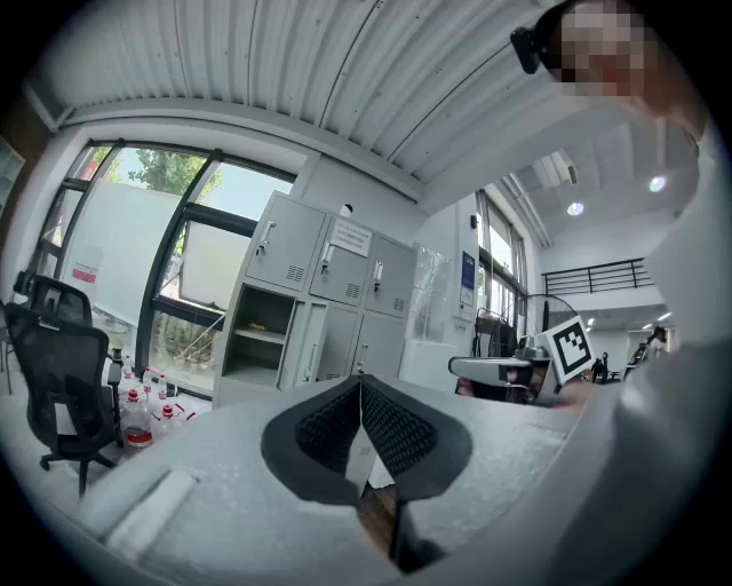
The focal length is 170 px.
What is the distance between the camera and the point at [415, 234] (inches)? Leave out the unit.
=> 68.6
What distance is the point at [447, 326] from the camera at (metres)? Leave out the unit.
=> 1.828
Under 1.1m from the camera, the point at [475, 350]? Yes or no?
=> No.
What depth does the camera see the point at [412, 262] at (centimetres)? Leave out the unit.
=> 107.0
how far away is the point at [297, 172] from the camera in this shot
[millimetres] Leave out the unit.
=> 1494
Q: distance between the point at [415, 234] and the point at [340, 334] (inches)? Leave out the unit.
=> 55.0
